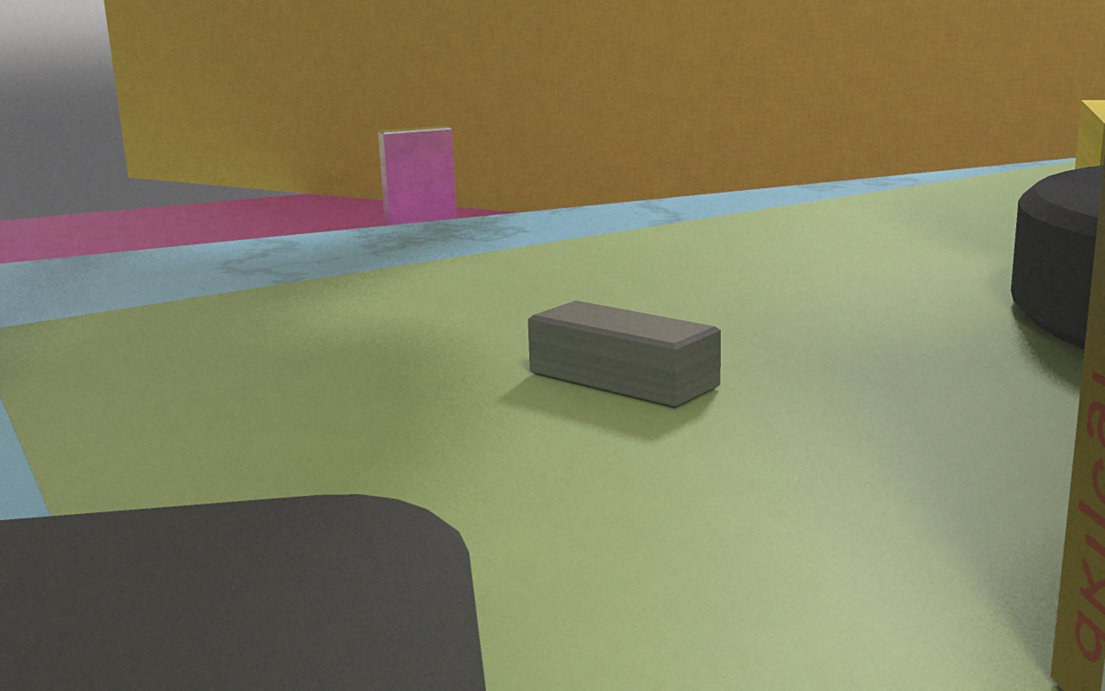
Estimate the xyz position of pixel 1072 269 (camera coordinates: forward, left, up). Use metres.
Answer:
(0.305, -0.134, 0.020)

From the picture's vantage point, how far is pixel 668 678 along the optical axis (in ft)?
0.56

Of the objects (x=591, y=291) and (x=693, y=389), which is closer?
(x=693, y=389)

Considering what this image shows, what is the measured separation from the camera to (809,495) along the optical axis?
0.23 meters

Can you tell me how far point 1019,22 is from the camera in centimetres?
317.4

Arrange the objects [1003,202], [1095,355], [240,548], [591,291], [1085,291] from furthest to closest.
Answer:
[1003,202], [591,291], [1085,291], [240,548], [1095,355]

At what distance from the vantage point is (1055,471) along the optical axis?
0.24m

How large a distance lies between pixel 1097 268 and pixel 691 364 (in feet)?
0.44

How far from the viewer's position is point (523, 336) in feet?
1.11

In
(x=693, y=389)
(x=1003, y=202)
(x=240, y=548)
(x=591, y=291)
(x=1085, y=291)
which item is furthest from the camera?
(x=1003, y=202)

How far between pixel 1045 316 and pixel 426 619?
0.711 feet

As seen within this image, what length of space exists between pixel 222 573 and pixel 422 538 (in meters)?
0.03

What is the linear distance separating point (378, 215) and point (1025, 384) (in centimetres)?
406.8

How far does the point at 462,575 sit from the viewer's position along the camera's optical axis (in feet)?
0.60

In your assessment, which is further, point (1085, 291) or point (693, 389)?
point (1085, 291)

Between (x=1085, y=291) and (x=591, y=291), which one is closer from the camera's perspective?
(x=1085, y=291)

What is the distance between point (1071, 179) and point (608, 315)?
0.16 meters

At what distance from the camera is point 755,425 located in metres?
0.27

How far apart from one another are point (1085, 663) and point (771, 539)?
64 mm

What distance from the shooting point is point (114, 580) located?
0.18 meters

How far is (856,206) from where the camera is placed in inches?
19.96

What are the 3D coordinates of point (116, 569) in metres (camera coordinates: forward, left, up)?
(0.187, 0.069, -0.035)

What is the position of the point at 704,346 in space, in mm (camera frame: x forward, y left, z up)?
(281, -36, 0)
